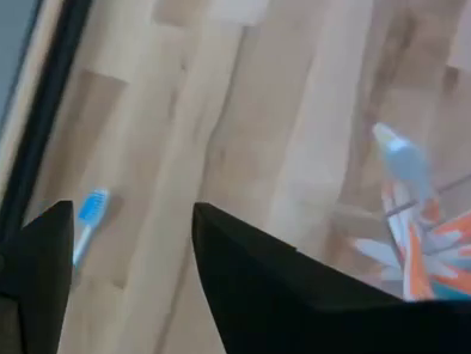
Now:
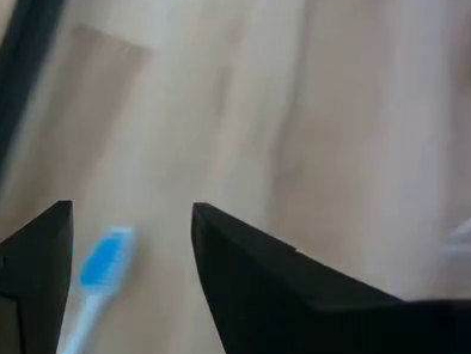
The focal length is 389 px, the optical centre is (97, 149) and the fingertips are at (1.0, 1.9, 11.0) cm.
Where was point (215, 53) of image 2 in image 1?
[170, 78]
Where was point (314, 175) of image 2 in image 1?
[236, 158]
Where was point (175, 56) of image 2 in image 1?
[142, 85]
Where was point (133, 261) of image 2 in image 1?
[109, 208]
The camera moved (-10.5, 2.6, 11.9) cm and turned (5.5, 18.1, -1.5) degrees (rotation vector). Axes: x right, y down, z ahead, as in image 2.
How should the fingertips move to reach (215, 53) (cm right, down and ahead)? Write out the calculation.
In image 1: (170, 78)
Lens distortion: small
Without the rotation = (170, 78) rotated by (-5.5, -18.1, 1.5) degrees = (47, 117)
Disparity in x = 47 - 215 = -168 px
Pixels from centre = 47 - 97 = -50 px
Depth = (focal length * move right - pixels from centre * move ahead) / disparity = (389 * (-10.5) - (-50) * 11.9) / (-168) = (-4084.5 - (-595)) / (-168) = -3489.5 / (-168) = 20.8 cm
Right of the camera = (x - centre x) * depth / focal length = (215 - 97) * 20.8 / 389 = 6.3 cm
Down from the camera = (y - centre y) * depth / focal length = (53 - 149) * 20.8 / 389 = -5.1 cm
From the fingertips = (right, down, depth) - fingertips = (6.3, -5.1, 20.8) - (1.0, 1.9, 11.0) = (5.3, -7.0, 9.8) cm
If I closed now, would that point be between the fingertips? no
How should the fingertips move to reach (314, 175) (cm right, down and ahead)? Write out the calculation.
In image 1: (236, 158)
Lens distortion: small
Without the rotation = (236, 158) rotated by (-5.5, -18.1, 1.5) degrees = (107, 196)
Disparity in x = 107 - 314 = -207 px
Pixels from centre = 107 - 97 = 10 px
Depth = (focal length * move right - pixels from centre * move ahead) / disparity = (389 * (-10.5) - 10 * 11.9) / (-207) = (-4084.5 - 119) / (-207) = -4203.5 / (-207) = 20.3 cm
Right of the camera ~ 11.5 cm
Down from the camera ~ 1.4 cm
From the fingertips = (right, down, depth) - fingertips = (11.5, 1.4, 20.3) - (1.0, 1.9, 11.0) = (10.5, -0.5, 9.3) cm
If I closed now, would that point be between the fingertips? no
